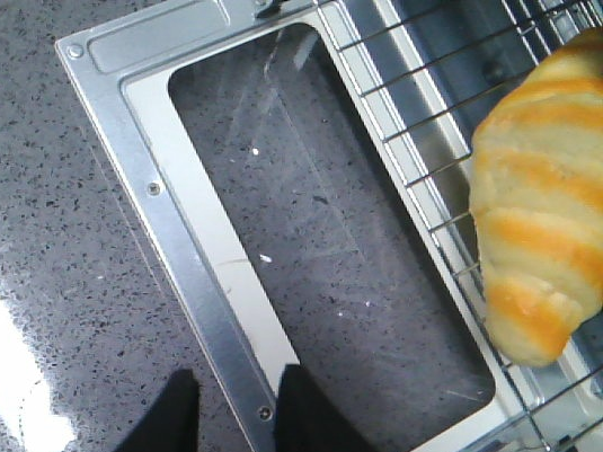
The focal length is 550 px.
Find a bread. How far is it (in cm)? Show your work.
Position in the image: (537, 183)
Edges: (536, 68), (536, 365)
Span in the image = 365 − 68 = 297 px
True span ≈ 12.9 cm
Distance = focal length × true span ÷ span in the image = 550 × 12.9 ÷ 297 = 23.9 cm
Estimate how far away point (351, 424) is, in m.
0.089
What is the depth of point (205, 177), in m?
0.269
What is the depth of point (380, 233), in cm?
32.4
